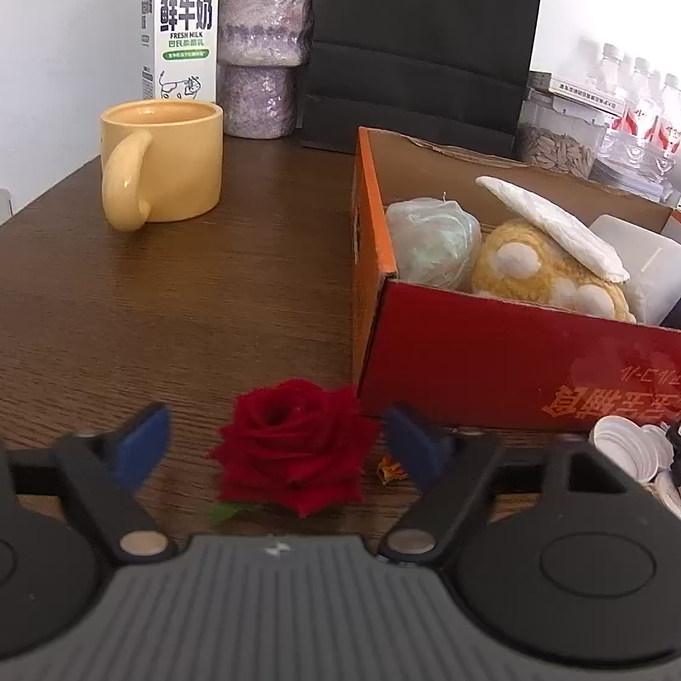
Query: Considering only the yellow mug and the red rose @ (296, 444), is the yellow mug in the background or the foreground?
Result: the background
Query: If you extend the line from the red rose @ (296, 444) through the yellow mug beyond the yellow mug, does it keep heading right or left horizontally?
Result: left
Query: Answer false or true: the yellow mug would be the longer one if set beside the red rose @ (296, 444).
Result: true
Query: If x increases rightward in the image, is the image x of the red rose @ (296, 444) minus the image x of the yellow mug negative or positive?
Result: positive
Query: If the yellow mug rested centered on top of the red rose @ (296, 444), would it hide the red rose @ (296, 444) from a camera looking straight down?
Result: yes
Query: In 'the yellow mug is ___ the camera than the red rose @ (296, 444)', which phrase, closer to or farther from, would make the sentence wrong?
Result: closer to
